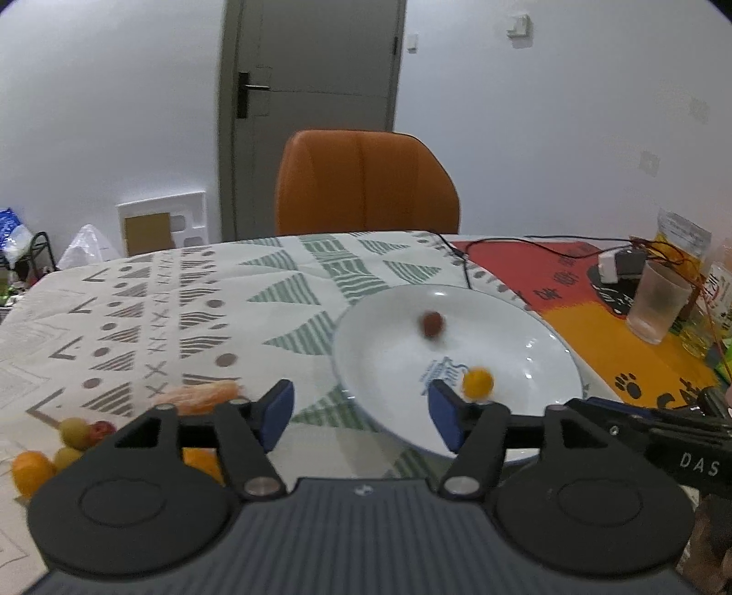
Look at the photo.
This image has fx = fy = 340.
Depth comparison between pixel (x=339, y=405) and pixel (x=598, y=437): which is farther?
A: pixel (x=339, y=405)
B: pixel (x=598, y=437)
A

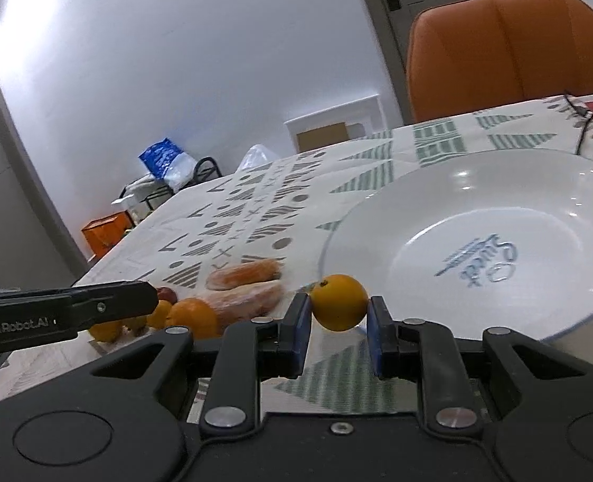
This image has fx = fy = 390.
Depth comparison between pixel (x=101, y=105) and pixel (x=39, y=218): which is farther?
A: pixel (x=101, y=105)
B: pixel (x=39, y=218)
B

